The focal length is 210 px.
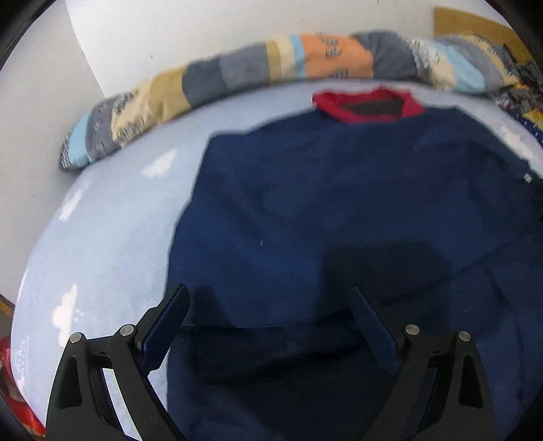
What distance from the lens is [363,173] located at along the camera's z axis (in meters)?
0.152

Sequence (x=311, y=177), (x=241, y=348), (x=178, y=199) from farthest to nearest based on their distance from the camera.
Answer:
(x=178, y=199) → (x=311, y=177) → (x=241, y=348)

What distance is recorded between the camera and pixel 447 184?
12.2cm

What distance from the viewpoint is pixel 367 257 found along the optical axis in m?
0.113

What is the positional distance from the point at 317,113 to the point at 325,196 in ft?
0.599

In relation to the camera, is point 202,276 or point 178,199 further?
point 178,199

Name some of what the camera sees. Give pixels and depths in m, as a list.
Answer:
- light blue bed sheet (112, 223): 0.252 m
- red collar (367, 105): 0.254 m
- large navy garment (322, 210): 0.141 m
- long patchwork bolster (271, 64): 0.388 m

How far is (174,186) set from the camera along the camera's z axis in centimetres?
25.6

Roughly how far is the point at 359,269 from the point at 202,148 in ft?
0.973

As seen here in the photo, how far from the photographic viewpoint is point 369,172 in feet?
0.495

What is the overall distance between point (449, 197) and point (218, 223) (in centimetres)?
17.8

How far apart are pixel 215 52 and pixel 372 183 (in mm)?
1011

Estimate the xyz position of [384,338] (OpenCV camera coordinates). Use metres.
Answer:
(0.045, 0.044, 0.066)

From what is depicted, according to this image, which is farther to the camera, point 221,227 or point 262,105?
point 262,105

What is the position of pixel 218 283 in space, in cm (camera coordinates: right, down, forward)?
(-3.2, 3.4, 12.4)

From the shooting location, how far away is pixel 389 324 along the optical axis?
0.068 meters

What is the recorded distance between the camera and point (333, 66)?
0.380 meters

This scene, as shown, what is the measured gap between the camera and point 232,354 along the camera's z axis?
10.2cm
